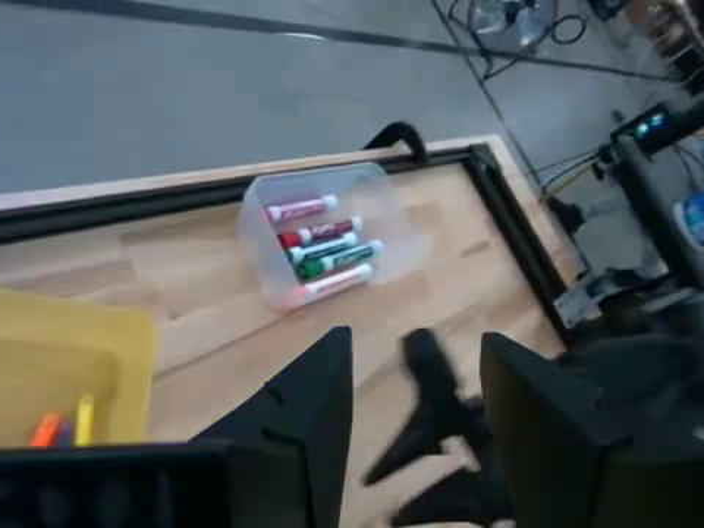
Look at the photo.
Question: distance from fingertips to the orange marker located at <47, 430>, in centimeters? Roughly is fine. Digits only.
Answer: 33

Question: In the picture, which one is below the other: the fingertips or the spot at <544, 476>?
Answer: the spot at <544, 476>

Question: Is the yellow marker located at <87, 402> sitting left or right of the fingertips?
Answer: left

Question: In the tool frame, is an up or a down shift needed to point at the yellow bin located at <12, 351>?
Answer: down

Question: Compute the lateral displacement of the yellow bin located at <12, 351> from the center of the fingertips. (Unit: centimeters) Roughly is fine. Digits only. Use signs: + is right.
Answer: -27

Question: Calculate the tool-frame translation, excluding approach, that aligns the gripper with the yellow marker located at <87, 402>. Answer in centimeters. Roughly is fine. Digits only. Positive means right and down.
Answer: (-22, 15)

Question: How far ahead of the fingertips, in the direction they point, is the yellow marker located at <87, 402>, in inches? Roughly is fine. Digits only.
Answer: 8

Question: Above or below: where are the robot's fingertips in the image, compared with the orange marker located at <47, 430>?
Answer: above

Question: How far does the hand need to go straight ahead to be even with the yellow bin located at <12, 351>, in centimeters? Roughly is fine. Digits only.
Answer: 19

